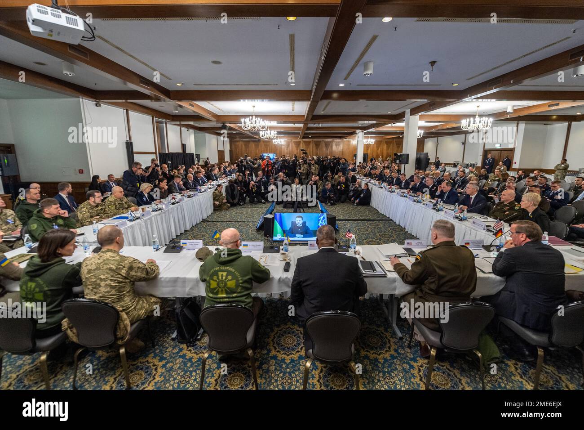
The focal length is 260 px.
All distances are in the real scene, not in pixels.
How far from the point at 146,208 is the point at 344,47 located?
455cm

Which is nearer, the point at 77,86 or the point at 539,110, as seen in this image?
the point at 77,86

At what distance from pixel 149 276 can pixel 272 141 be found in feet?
75.8

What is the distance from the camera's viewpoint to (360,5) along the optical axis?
259cm

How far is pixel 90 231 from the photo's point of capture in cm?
373

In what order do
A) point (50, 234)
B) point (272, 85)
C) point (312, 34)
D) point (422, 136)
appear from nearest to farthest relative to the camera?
point (50, 234) < point (312, 34) < point (272, 85) < point (422, 136)

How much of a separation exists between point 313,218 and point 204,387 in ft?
9.62

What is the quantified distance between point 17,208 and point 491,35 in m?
7.41

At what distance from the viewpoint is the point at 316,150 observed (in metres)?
24.8

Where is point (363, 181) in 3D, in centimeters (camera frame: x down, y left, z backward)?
(-151, -317, -1171)

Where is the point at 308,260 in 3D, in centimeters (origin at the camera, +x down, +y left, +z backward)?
(35, -13, -202)

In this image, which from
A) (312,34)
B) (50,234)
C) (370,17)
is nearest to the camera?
(50,234)

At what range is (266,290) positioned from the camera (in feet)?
8.20

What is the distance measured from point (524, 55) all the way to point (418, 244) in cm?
409

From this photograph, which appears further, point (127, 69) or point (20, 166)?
point (20, 166)

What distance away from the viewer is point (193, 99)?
23.7 feet

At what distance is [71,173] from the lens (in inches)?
305

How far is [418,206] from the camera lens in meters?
6.07

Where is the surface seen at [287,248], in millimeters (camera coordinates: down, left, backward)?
(379, 53, -2982)

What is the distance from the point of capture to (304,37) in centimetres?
379

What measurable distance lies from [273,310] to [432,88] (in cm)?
694

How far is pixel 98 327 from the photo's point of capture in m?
1.93
